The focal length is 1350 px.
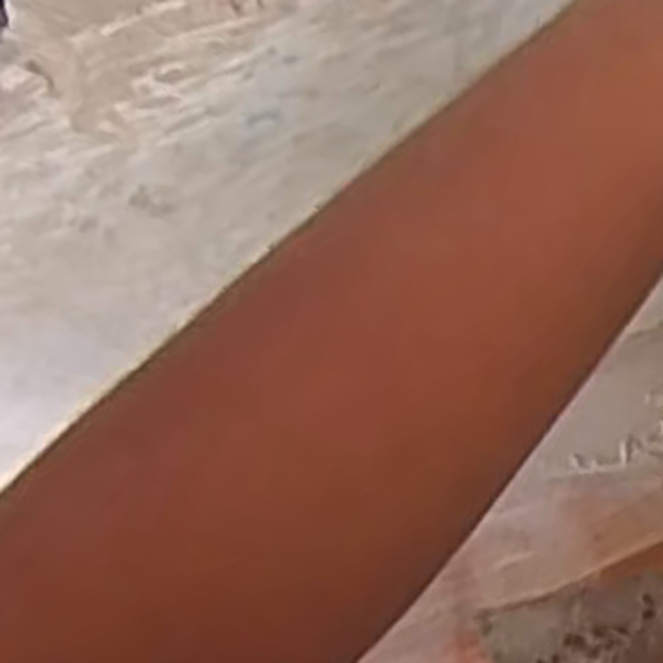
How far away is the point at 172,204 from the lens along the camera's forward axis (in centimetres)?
38.7

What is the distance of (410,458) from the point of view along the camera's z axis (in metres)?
0.252

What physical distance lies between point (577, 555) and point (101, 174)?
0.323m

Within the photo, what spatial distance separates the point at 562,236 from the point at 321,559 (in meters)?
0.077

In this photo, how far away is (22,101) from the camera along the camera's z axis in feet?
1.089

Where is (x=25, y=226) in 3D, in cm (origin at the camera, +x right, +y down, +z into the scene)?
(-8.0, -2.7, 37.3)

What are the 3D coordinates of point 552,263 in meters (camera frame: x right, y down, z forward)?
(0.043, -0.013, 0.259)

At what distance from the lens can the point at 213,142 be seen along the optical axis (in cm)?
36.9

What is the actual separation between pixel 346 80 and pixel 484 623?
1.010 feet

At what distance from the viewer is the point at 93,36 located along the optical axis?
12.65 inches

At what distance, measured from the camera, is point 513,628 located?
23.22 inches

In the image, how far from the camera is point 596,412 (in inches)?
24.46

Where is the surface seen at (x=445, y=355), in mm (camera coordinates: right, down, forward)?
(21, 4, 251)

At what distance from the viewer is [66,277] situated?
40.3 centimetres

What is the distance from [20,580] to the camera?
9.72 inches
